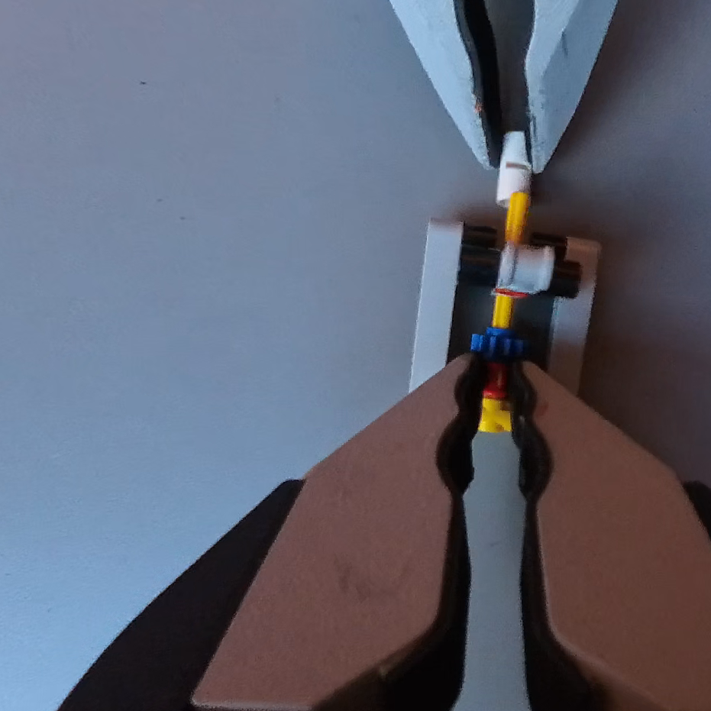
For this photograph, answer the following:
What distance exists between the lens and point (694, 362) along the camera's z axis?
14.4cm

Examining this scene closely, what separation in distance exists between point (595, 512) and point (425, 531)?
0.081 ft

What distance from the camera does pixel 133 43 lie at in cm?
16.9

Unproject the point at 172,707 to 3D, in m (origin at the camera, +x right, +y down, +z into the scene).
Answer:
(-0.018, 0.037, 0.067)

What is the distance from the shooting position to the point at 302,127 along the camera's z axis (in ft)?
0.532

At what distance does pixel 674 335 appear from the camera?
14.5 cm

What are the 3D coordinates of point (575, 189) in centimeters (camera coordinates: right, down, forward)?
(5.7, -4.1, 15.2)

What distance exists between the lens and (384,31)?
0.161 meters

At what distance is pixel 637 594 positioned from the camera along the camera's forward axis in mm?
67

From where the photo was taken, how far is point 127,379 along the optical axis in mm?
164

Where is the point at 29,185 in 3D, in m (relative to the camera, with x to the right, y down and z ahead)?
(-0.070, -0.037, 0.170)

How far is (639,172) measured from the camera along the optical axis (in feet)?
0.491

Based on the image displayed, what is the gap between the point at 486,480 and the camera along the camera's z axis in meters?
0.150
